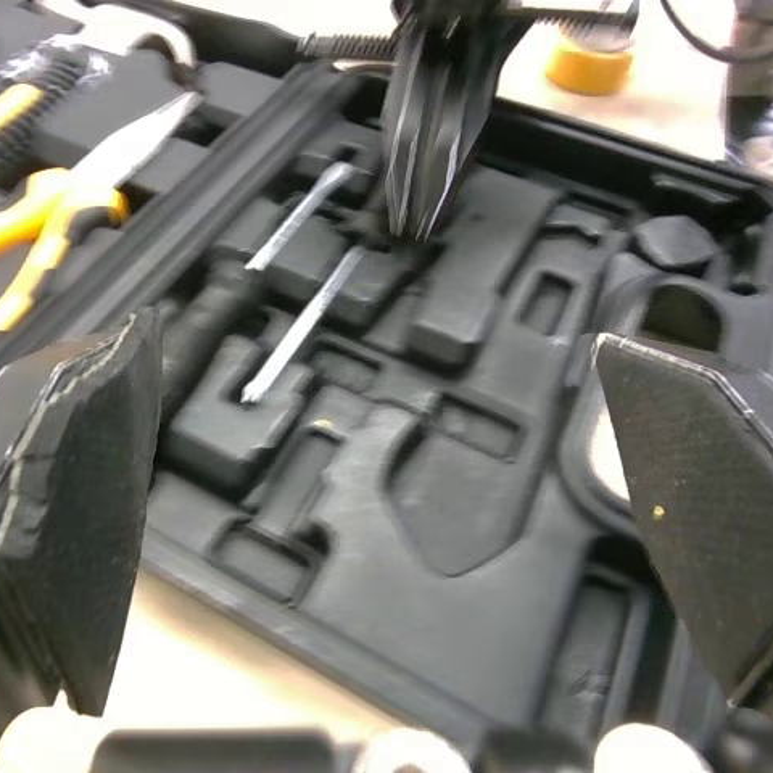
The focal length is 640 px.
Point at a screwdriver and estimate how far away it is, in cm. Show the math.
Location: (231, 293)
Endpoints: (218, 265), (259, 296)
Size in the image = sqrt((259 - 218)^2 + (296 - 265)^2) = 51 px
Physical size: about 1.7 cm
Distance = focal length * physical size / size in the image = 640 * 1.7 / 51 = 21.3 cm
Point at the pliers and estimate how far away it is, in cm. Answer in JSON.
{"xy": [58, 205], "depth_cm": 22.5}
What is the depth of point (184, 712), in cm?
16.3
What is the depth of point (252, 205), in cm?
23.6
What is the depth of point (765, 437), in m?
0.065
